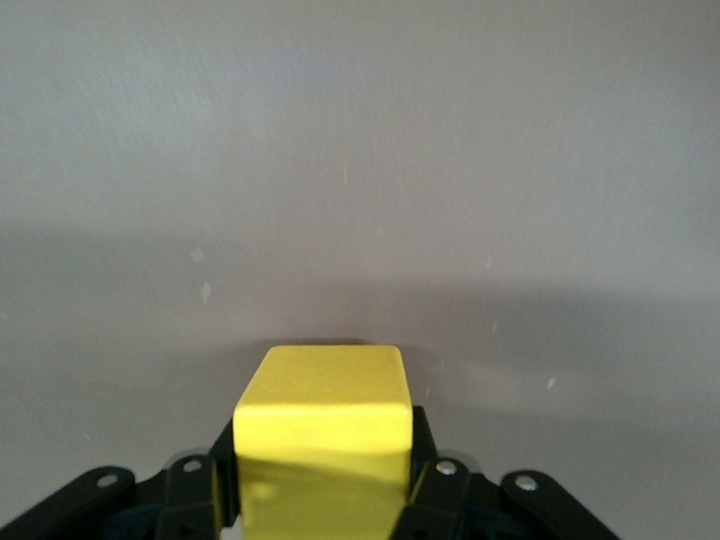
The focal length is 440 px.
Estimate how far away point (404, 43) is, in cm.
16.2
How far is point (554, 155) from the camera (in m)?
0.168
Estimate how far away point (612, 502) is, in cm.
18.9
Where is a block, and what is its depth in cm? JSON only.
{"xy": [321, 422], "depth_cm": 12.0}
